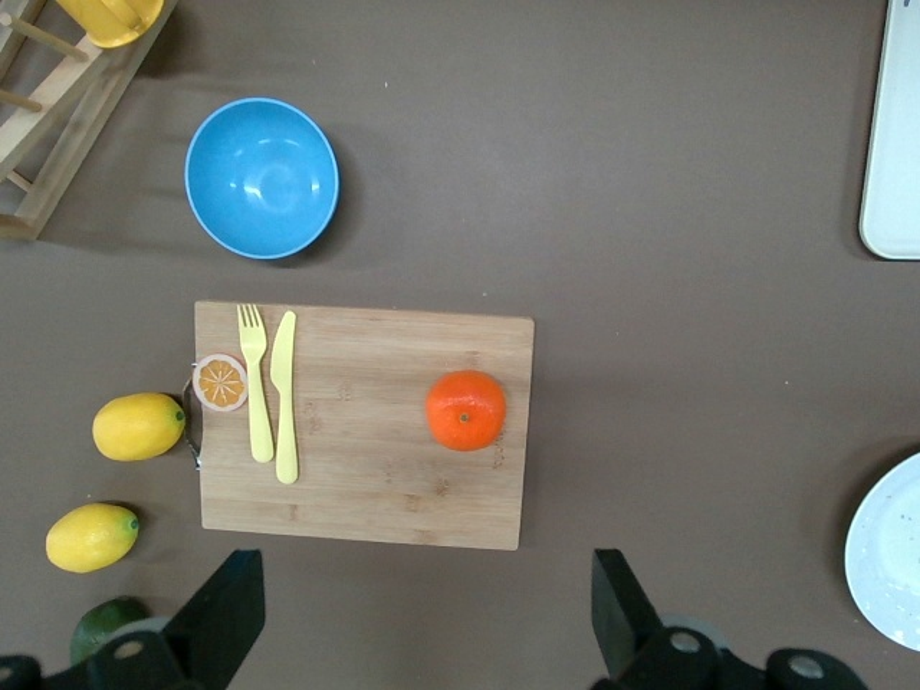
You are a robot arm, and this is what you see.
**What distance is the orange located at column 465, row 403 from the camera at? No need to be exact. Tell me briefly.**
The orange located at column 465, row 403 has a depth from the camera of 48 centimeters.

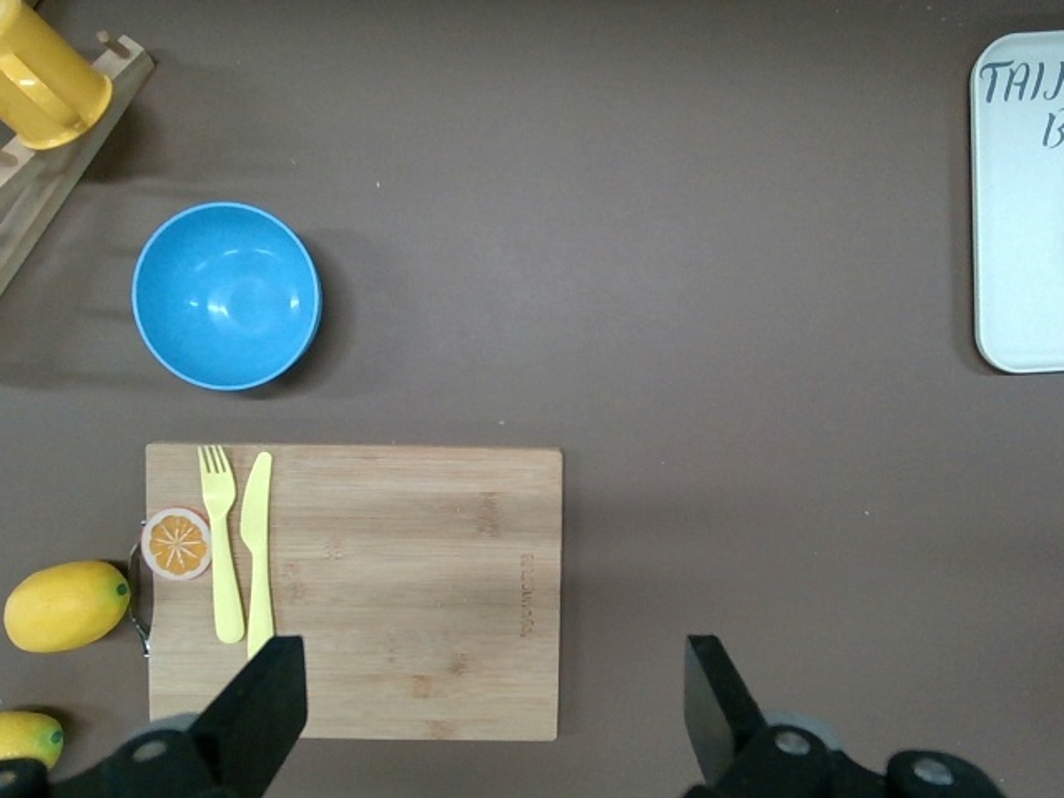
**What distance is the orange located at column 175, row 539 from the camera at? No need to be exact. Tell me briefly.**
The orange located at column 175, row 539 has a depth from the camera of 50 centimeters.

